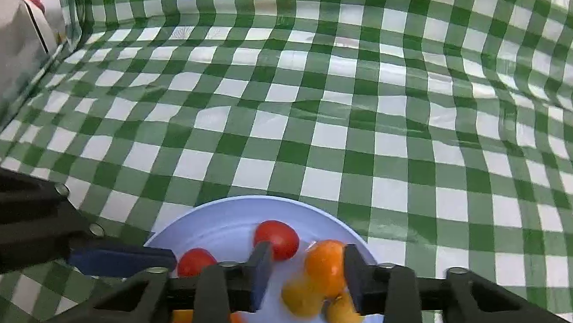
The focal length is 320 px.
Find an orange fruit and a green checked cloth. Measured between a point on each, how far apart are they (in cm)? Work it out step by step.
Orange fruit: at (323, 264), depth ≈ 21.4 cm
Green checked cloth: at (432, 66), depth ≈ 39.4 cm
Offset across the image ≈ 25.7 cm
Depth offset = 39.4 − 21.4 = 18.0 cm
Straight-line distance = √(offset across the image² + depth offset²) = √(25.7² + 18.0²) = 31.4 cm
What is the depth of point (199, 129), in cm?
32.2
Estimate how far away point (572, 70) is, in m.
0.372
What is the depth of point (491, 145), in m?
0.326
